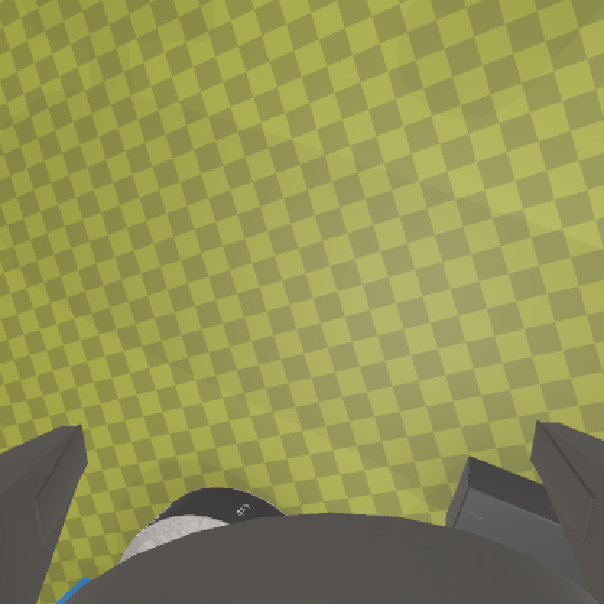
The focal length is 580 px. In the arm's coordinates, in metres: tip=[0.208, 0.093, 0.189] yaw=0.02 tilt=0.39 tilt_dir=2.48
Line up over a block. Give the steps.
Block: at (512, 516)
Going straight down, the gripper lands at: (383, 342)
Offset right in the image ≈ 0.047 m
Offset up in the image ≈ -0.050 m
Image right, in the arm's axes = (cos(yaw), sin(yaw)) = (cos(0.02), sin(0.02)) = (1.000, 0.020)
Image up, in the arm's axes = (-sin(yaw), cos(yaw)) = (-0.020, 1.000)
Move = offset right · image right + offset up · image up = 0.047 · (1.000, 0.020) + (-0.050) · (-0.020, 1.000) = (0.048, -0.049) m
New position = tip + move = (0.208, 0.093) + (0.048, -0.049) = (0.256, 0.044) m
Length of the move = √(0.048² + (-0.049)²) = 0.069 m
Lined up already (within 0.02 m)? 0.069 ≥ 0.02, so no
